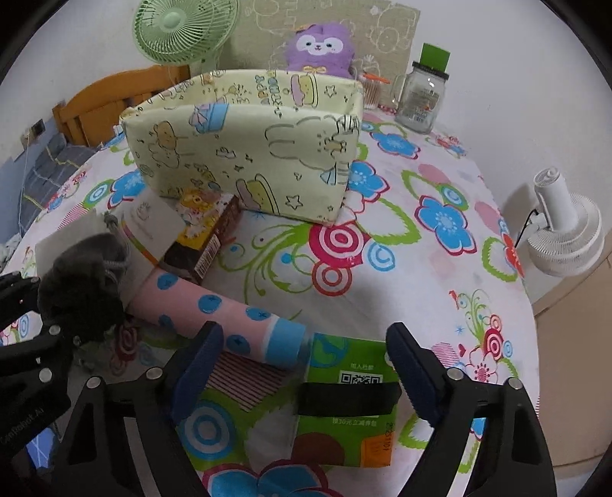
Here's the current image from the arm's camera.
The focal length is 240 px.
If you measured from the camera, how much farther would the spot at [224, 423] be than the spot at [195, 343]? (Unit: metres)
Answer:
The extra depth of the spot at [224, 423] over the spot at [195, 343] is 0.021 metres.
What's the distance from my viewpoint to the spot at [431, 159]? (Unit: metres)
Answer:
The picture puts the spot at [431, 159] at a depth of 0.305 metres.
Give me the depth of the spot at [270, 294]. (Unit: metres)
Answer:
From where the picture was taken, the spot at [270, 294] is about 0.160 metres away.
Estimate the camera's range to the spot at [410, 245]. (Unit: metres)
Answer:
From the viewpoint of this photo, the spot at [410, 245] is 0.197 metres away.
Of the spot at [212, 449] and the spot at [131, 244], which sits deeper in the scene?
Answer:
Of the spot at [212, 449] and the spot at [131, 244], the one sitting further away is the spot at [131, 244].
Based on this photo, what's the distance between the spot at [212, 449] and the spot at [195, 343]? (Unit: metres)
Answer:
A straight line from the spot at [212, 449] to the spot at [195, 343] would be 0.077 metres long.
